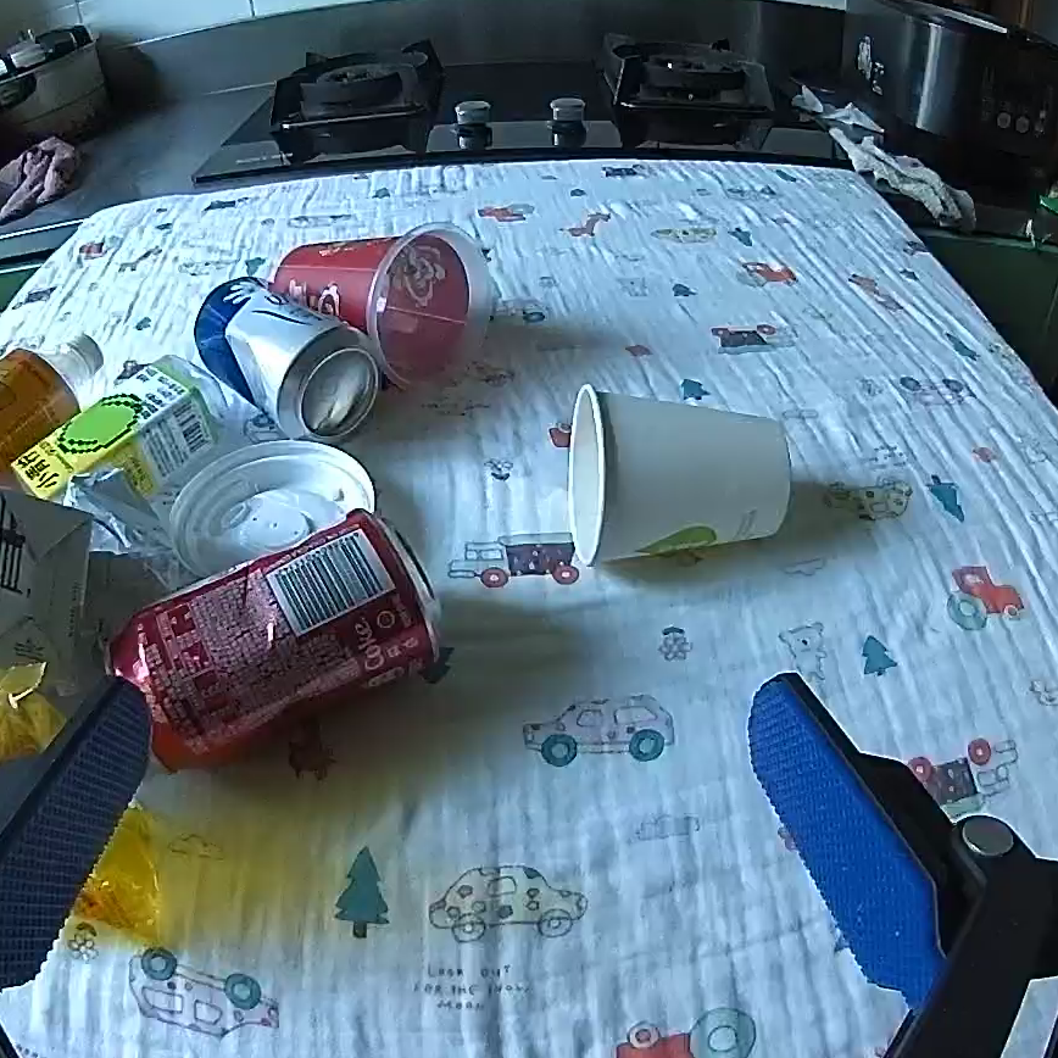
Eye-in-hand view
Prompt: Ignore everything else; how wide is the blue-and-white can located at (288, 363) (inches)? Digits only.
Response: 2.1

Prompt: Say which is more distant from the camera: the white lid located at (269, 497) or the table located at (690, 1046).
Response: white lid

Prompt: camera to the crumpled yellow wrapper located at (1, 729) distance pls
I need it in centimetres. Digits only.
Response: 18.4

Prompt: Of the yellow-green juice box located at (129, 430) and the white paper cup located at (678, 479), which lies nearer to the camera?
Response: white paper cup

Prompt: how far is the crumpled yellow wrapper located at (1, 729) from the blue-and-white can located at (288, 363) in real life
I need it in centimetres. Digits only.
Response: 21.2

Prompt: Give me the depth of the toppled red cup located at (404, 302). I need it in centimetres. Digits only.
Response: 38.2

